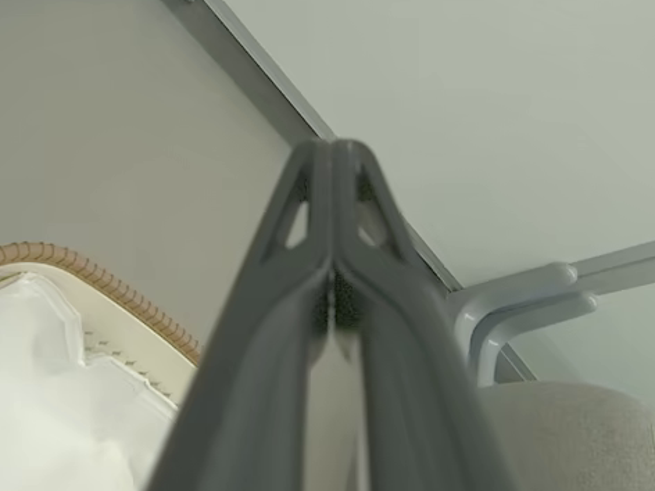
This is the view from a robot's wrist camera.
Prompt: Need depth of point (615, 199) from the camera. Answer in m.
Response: Approximately 0.818 metres

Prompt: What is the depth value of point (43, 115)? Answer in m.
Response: Approximately 0.596 metres

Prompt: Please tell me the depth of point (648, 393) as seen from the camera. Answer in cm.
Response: Approximately 109.9 centimetres

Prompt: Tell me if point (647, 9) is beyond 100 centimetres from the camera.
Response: Nope

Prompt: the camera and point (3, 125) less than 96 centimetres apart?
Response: Yep

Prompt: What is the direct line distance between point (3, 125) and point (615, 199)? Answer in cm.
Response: Approximately 66.8 centimetres

